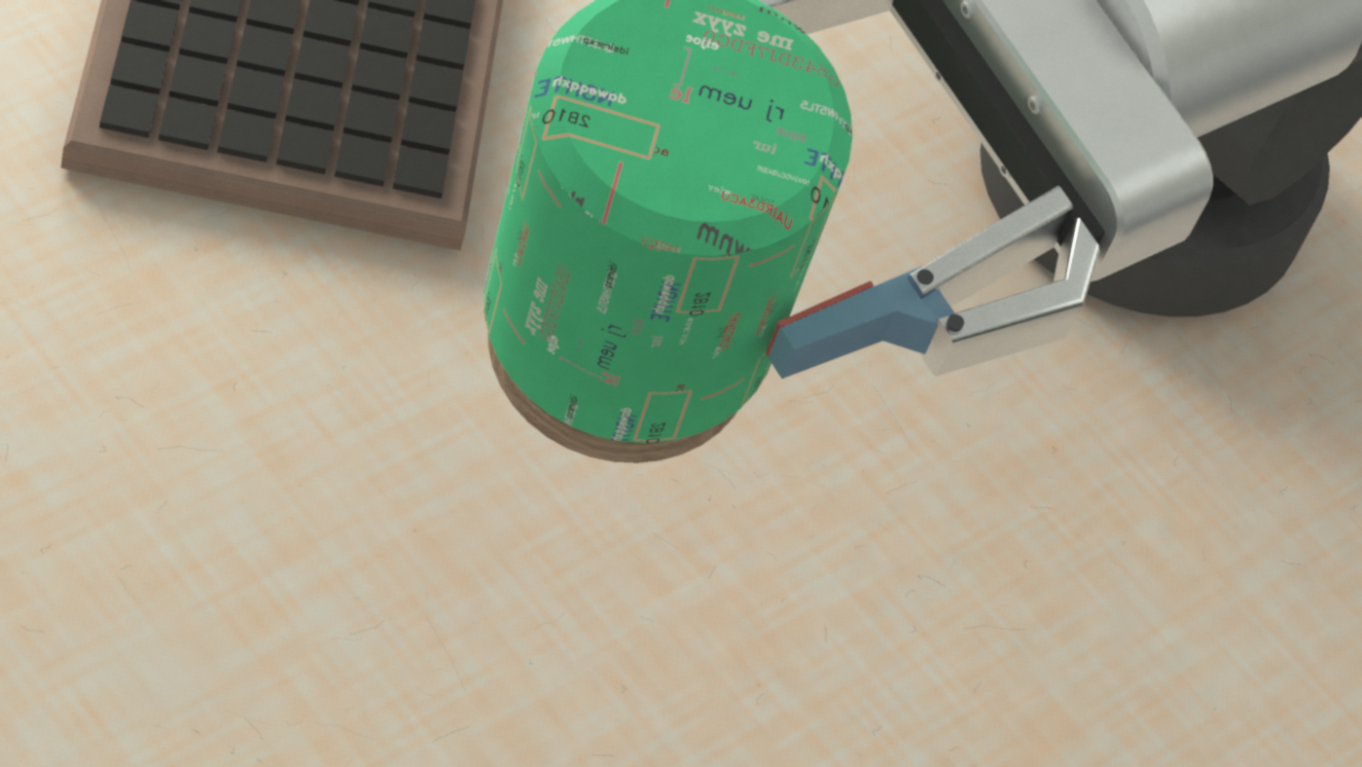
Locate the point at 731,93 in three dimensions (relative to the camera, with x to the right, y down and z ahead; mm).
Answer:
(13, -72, 922)

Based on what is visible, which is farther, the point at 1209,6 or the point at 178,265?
the point at 178,265

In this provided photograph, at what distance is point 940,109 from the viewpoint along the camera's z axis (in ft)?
4.198

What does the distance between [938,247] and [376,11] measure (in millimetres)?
203

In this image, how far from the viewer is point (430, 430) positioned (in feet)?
3.770

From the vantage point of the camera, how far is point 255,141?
1.183m

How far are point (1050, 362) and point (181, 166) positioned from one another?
0.291 meters

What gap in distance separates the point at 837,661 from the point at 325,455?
169mm

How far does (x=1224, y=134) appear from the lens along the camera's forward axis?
1.169 metres

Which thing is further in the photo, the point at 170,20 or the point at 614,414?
the point at 170,20

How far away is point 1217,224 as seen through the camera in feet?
4.022

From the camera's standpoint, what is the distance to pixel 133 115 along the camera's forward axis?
117.8 cm

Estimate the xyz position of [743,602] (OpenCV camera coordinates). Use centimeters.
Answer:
(1.9, 6.7, 113.5)

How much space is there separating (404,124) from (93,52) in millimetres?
103

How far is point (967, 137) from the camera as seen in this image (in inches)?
50.17

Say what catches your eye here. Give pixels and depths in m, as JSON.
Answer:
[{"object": "jar", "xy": [660, 220], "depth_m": 0.902}]

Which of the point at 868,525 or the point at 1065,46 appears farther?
the point at 868,525

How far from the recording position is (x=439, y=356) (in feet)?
3.830
